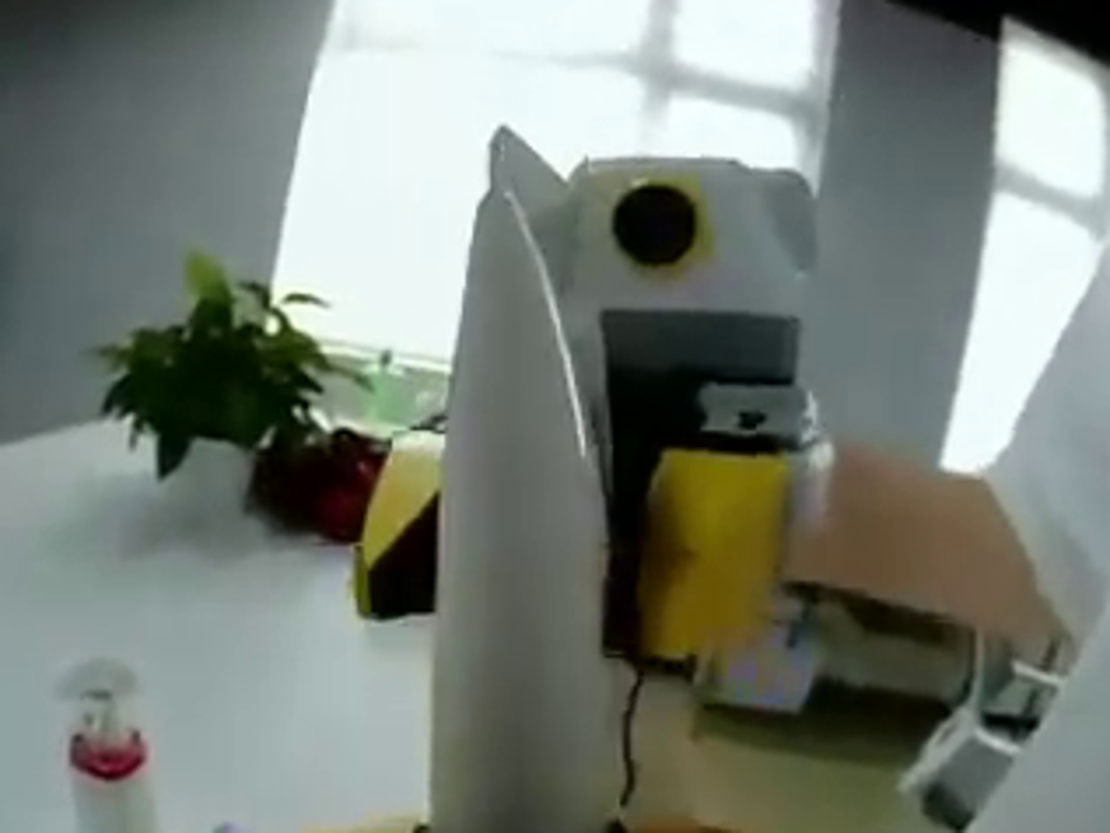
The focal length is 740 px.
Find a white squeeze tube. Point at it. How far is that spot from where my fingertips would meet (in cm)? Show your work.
Where the fingertips would meet: pixel (475, 793), depth ≈ 12.4 cm
White squeeze tube: pixel (526, 768), depth ≈ 8.9 cm
Ahead = object depth - fingertip depth = 8.9 - 12.4 = -3.5 cm
Right of the fingertips ≈ 0.7 cm
Down from the fingertips ≈ -1.8 cm
Distance = sqrt(ahead^2 + right^2 + down^2) = sqrt((-3.5)^2 + 0.7^2 + (-1.8)^2) = 4.0 cm
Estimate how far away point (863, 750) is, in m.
2.042
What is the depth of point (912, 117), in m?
1.869
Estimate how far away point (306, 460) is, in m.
1.109
